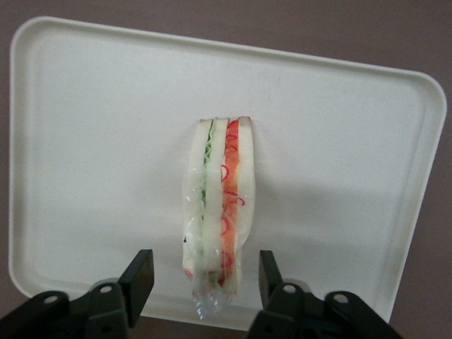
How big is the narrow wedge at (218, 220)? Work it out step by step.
True span ≈ 15.5 cm
Edge pixels: (215, 311), (222, 118)
Span in the image = √((222 − 215)² + (311 − 118)²) = 193 px
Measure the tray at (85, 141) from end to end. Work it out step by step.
True span ≈ 38.9 cm
Edge pixels: (10, 153), (418, 214)
Span in the image = √((418 − 10)² + (214 − 153)²) = 413 px
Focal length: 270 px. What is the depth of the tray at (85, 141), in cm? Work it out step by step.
Depth = focal length × true span / span in the image = 270 × 38.9 / 413 = 25.4 cm
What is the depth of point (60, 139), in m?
0.25
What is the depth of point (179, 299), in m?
0.28
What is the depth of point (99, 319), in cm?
9.0
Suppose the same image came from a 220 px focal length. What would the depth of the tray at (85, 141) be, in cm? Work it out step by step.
Depth = focal length × true span / span in the image = 220 × 38.9 / 413 = 20.7 cm
